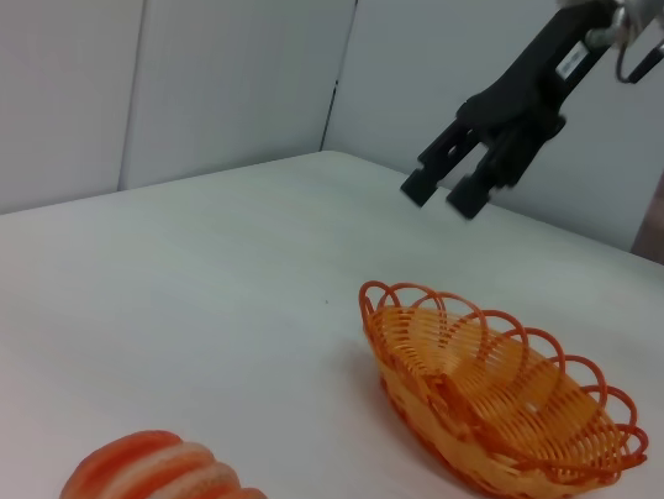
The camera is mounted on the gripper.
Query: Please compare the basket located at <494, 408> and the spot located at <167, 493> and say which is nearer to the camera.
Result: The spot located at <167, 493>
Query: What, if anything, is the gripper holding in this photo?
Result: Nothing
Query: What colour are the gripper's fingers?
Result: Black
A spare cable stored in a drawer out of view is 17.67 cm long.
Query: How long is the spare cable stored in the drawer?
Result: The spare cable is 17.67 cm long.
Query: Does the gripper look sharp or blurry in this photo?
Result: Slightly blurry
